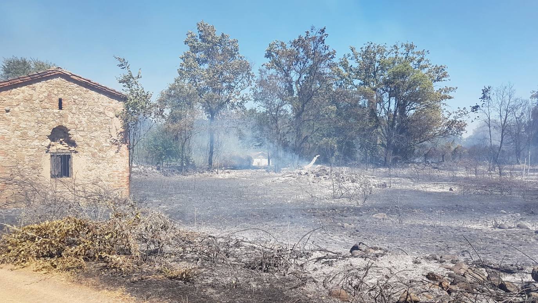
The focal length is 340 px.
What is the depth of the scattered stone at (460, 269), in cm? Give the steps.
Edge pixels: (454, 264), (465, 272)
True size ≈ 21.9 cm
Apparent size = sqrt((465 - 454)^2 + (272 - 264)^2) = 14 px
Distance from the camera = focal length * true size / apparent size = 340 * 21.9 / 14 = 531.9 cm
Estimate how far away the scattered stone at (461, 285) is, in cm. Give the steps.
Edge pixels: (452, 282), (472, 288)
True size ≈ 30.5 cm
Apparent size = sqrt((472 - 452)^2 + (288 - 282)^2) = 21 px
Distance from the camera = focal length * true size / apparent size = 340 * 30.5 / 21 = 493.8 cm
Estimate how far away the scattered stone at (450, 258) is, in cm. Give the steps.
Edge pixels: (440, 257), (458, 257)
True size ≈ 35.7 cm
Apparent size = 458 - 440 = 18 px
Distance from the camera = focal length * true size / apparent size = 340 * 35.7 / 18 = 674.3 cm
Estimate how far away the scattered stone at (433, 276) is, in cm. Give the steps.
Edge pixels: (426, 274), (440, 280)
True size ≈ 24.2 cm
Apparent size = sqrt((440 - 426)^2 + (280 - 274)^2) = 15 px
Distance from the camera = focal length * true size / apparent size = 340 * 24.2 / 15 = 548.5 cm
